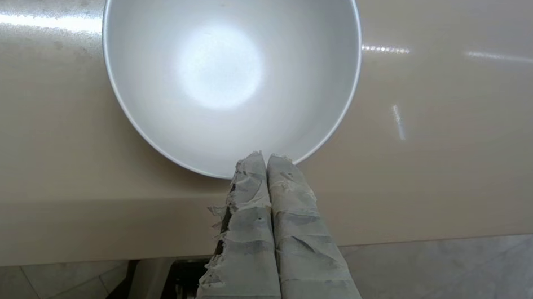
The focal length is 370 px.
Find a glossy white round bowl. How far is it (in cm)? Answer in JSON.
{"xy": [233, 53], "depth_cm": 20.8}
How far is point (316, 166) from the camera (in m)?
0.251
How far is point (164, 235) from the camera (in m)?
0.233
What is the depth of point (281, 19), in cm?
19.4
